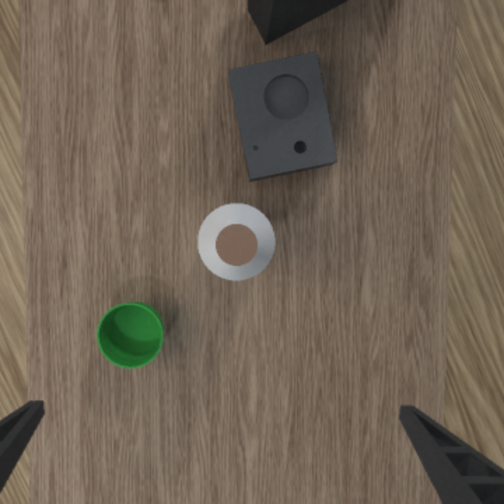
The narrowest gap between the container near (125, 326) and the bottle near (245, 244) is 0.076 m.
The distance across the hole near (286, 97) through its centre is 0.043 m.
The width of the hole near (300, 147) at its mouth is 0.012 m.
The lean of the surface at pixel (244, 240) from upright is 90°.
